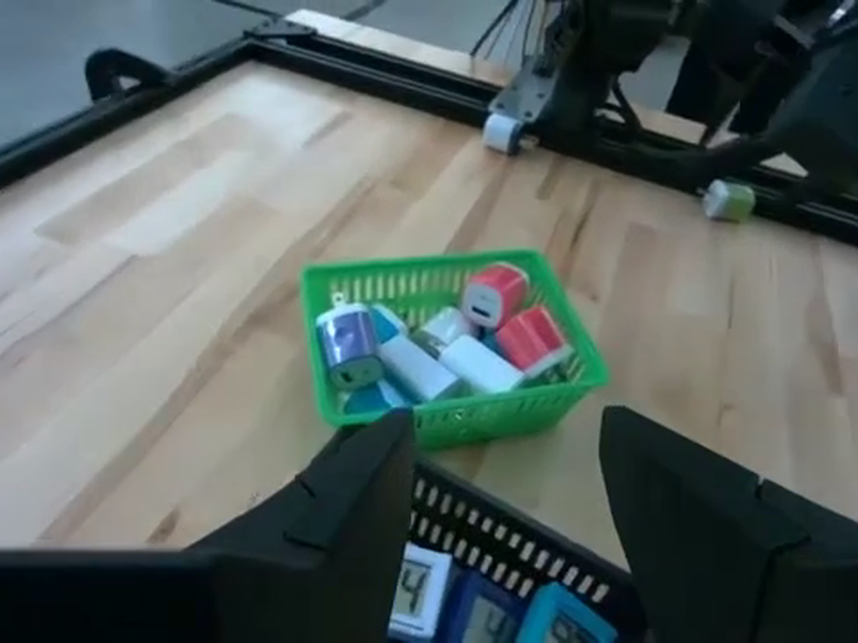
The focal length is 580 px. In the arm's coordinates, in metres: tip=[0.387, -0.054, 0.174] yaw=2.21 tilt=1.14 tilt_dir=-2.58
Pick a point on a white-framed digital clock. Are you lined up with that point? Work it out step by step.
White-framed digital clock: at (424, 574)
Going straight down, the gripper lands: below the picture
Error right in the picture ≈ -0.002 m
Error up in the picture ≈ 0.035 m
Picture right, in the arm's axes = (cos(yaw), sin(yaw)) = (cos(2.21), sin(2.21)) = (-0.597, 0.803)
Picture up, in the arm's axes = (-sin(yaw), cos(yaw)) = (-0.803, -0.597)
Move = error right × picture right + error up × picture up = -0.002 × (-0.597, 0.803) + 0.035 × (-0.803, -0.597) = (-0.027, -0.023) m
Goal = tip + move = (0.387, -0.054) + (-0.027, -0.023) = (0.360, -0.077) m
Distance to move = √((-0.027)² + (-0.023)²) = 0.035 m
Lined up (within 0.02 m)? 0.035 ≥ 0.02, so no
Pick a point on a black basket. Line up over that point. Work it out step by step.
Black basket: at (467, 526)
Going straight down, the gripper lands: below the picture
Error right in the picture ≈ 0.017 m
Error up in the picture ≈ 0.058 m
Picture right, in the arm's axes = (cos(yaw), sin(yaw)) = (cos(2.21), sin(2.21)) = (-0.597, 0.803)
Picture up, in the arm's axes = (-sin(yaw), cos(yaw)) = (-0.803, -0.597)
Move = error right × picture right + error up × picture up = 0.017 × (-0.597, 0.803) + 0.058 × (-0.803, -0.597) = (-0.057, -0.021) m
Goal = tip + move = (0.387, -0.054) + (-0.057, -0.021) = (0.330, -0.075) m
Distance to move = √((-0.057)² + (-0.021)²) = 0.061 m
Lined up before the move (within 0.02 m)? 0.061 ≥ 0.02, so no
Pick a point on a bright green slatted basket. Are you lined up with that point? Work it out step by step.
Bright green slatted basket: at (412, 284)
Going straight down, the gripper lands: below the picture
Error right in the picture ≈ -0.017 m
Error up in the picture ≈ 0.210 m
Picture right, in the arm's axes = (cos(yaw), sin(yaw)) = (cos(2.21), sin(2.21)) = (-0.597, 0.803)
Picture up, in the arm's axes = (-sin(yaw), cos(yaw)) = (-0.803, -0.597)
Move = error right × picture right + error up × picture up = -0.017 × (-0.597, 0.803) + 0.210 × (-0.803, -0.597) = (-0.158, -0.139) m
Goal = tip + move = (0.387, -0.054) + (-0.158, -0.139) = (0.229, -0.193) m
Distance to move = √((-0.158)² + (-0.139)²) = 0.210 m
Lined up (within 0.02 m)? 0.210 ≥ 0.02, so no
